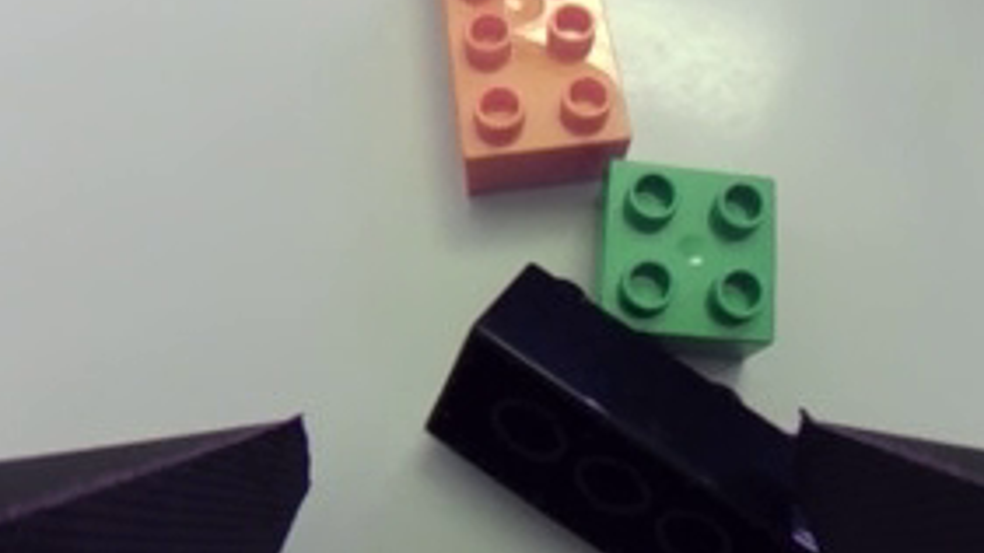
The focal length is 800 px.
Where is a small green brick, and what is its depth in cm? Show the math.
Position in the image: (691, 246)
Edges: (599, 244), (777, 266)
Size in the image = √((777 − 599)² + (266 − 244)²) = 179 px
Physical size ≈ 3.2 cm
Distance = focal length × physical size ÷ size in the image = 800 × 3.2 ÷ 179 = 14.3 cm
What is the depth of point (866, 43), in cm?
17.5
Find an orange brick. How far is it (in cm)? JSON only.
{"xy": [530, 33], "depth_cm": 15.2}
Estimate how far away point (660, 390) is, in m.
0.12
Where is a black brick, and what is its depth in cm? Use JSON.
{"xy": [618, 488], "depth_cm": 12.0}
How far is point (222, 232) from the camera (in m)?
0.15
